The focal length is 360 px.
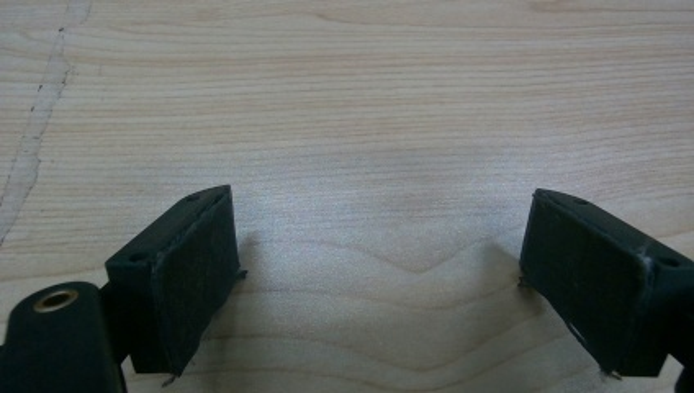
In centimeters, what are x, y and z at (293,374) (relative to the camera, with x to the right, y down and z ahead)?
(-1.4, 4.6, 9.2)

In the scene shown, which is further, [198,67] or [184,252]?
[198,67]

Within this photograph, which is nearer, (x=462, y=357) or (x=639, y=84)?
(x=462, y=357)

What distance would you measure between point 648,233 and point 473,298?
0.194 feet

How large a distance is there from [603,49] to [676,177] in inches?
2.31

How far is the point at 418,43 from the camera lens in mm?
143

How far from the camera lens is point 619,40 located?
0.14 metres

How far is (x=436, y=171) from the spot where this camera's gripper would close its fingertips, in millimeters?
26

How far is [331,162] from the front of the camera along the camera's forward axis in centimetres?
11.9

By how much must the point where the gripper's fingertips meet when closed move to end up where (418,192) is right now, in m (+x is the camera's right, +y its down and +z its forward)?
(0.013, -0.009, 0.001)

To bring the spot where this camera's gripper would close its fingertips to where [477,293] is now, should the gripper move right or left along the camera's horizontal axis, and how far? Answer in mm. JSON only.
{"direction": "right", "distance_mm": 27}

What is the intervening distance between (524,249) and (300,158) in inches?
2.90

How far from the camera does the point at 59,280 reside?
0.338ft

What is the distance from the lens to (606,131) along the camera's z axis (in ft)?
0.41

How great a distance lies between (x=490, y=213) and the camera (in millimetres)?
111

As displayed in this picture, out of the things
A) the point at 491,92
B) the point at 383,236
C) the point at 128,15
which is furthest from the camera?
the point at 128,15

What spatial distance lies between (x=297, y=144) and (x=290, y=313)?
0.06 m

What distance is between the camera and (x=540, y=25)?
147mm

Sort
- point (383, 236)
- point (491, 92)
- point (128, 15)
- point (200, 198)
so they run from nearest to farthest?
point (200, 198) → point (383, 236) → point (491, 92) → point (128, 15)

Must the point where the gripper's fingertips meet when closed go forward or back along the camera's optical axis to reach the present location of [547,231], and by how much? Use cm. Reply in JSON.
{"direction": "back", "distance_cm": 3.6}

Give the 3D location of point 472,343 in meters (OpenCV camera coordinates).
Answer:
(0.033, 0.039, 0.095)

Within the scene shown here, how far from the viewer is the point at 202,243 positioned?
2.92 inches

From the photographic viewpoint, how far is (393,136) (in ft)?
0.41

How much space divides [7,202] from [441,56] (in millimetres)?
160

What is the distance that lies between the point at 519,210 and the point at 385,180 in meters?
0.04

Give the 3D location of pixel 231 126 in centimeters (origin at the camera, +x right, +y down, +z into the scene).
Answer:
(-4.1, -2.5, 12.6)

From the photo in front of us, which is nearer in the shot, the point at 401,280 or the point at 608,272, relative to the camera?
the point at 608,272
